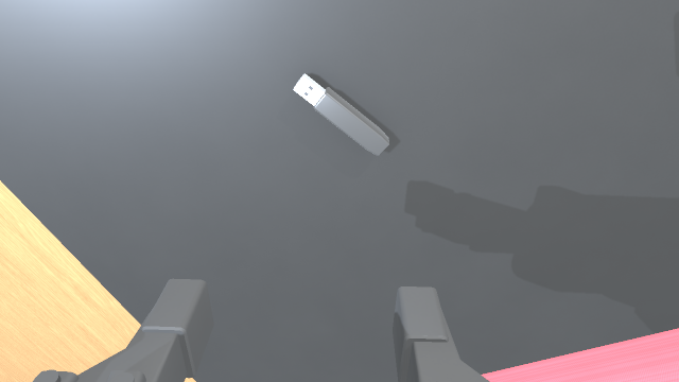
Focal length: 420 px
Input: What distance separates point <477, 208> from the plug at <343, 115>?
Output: 3.6 inches
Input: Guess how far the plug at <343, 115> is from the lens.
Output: 7.5 inches
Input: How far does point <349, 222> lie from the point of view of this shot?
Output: 9.2 inches
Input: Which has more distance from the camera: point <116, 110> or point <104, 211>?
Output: point <104, 211>
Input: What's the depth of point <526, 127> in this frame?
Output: 7.9 inches
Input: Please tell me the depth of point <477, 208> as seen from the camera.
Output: 8.8 inches
